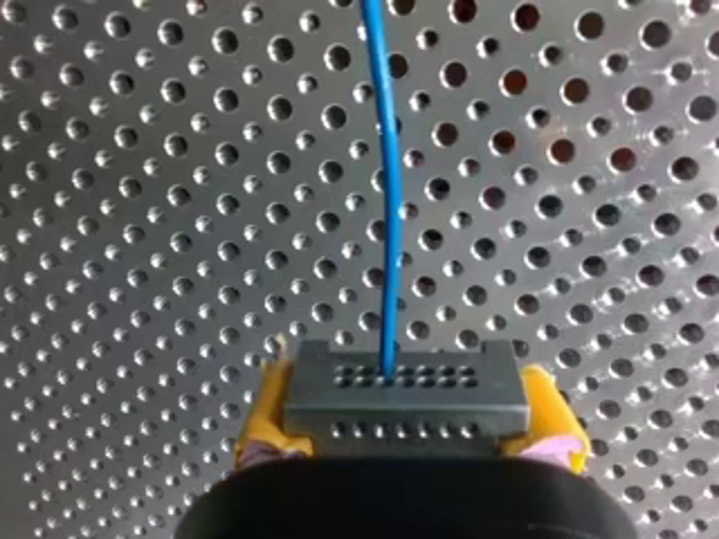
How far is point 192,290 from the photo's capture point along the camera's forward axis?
0.289 meters

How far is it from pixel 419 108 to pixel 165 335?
0.495 ft

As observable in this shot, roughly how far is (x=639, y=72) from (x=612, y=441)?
0.147 m

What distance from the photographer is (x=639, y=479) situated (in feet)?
0.910

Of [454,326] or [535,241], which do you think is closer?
[535,241]

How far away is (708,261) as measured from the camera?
23.3 centimetres

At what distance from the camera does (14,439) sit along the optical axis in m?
0.352

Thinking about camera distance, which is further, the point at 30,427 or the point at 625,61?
the point at 30,427

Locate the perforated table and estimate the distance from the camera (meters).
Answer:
(120,225), 0.283 meters

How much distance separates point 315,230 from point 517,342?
0.303 feet

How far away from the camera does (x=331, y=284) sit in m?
0.272

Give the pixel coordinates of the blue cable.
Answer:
(389, 203)

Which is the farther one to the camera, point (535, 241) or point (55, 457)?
point (55, 457)

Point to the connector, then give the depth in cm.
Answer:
[407, 389], 11.6 cm

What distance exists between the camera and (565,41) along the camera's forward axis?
21.5 cm

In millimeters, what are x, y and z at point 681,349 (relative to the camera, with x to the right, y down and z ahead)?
(122, 30, 249)

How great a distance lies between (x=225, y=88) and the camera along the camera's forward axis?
0.249 metres

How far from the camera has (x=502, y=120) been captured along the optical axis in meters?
0.230

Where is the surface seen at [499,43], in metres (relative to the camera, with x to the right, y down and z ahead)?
(0.046, -0.073, 0.220)

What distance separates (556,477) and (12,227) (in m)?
0.277
